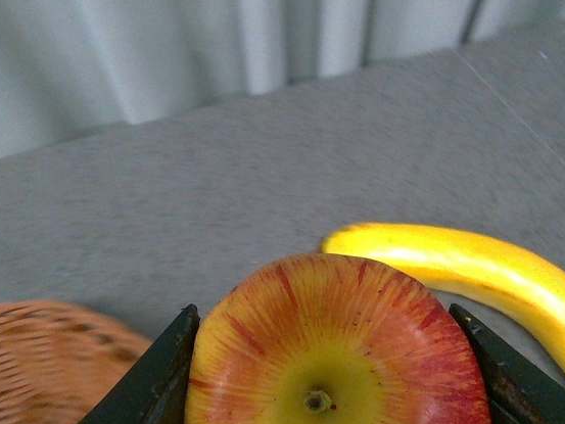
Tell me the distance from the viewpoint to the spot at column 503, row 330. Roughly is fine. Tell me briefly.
256 mm or so.

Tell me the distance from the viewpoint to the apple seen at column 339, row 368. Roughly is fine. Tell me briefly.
75 mm or so.

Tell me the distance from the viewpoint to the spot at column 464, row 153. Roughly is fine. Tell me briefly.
343 mm or so.

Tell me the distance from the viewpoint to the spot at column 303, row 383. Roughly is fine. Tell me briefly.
75 mm or so.

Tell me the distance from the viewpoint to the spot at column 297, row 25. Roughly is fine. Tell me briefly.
393 mm or so.

